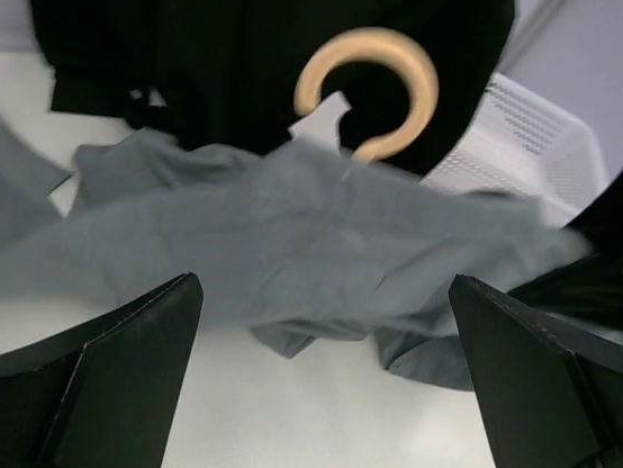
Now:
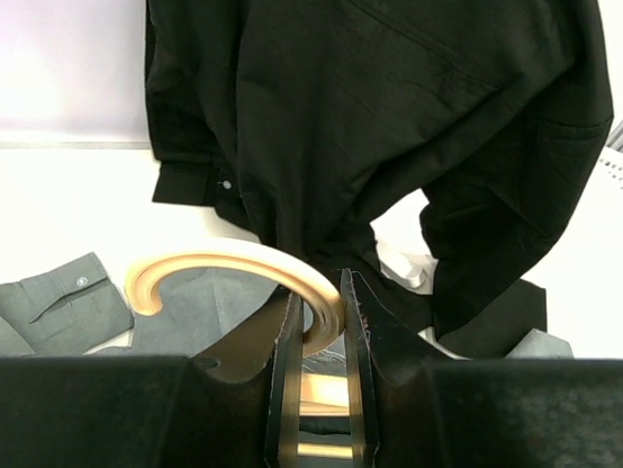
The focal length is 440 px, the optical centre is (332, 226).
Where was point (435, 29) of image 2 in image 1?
out of view
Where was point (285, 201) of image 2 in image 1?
[212, 100]
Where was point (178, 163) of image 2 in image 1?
[76, 69]
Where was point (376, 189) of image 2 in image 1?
hidden
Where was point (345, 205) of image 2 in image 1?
[276, 102]
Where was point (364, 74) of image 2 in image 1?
out of view
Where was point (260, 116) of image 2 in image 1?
[185, 6]
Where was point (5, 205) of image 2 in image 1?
out of view
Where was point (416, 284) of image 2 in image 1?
hidden
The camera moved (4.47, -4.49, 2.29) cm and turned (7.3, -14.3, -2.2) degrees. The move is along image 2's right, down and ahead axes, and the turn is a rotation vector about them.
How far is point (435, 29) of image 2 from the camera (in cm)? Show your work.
Match in image 1: out of view, so can't triangulate
Depth by eye: about 29.9 cm
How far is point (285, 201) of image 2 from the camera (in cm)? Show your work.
Match in image 1: (212, 100)
Lens distortion: small
Without the rotation = (212, 100) rotated by (-7.3, 14.3, 2.2) degrees = (330, 160)
Shift in x = 330 - 285 = 45 px
Pixels from centre = 330 - 332 = -2 px
Depth = (focal length * move right - pixels from centre * move ahead) / shift = (440 * 4.47 - (-2) * 2.29) / 45 = (1966.8 - (-4.58)) / 45 = 1971.38 / 45 = 43.8 cm
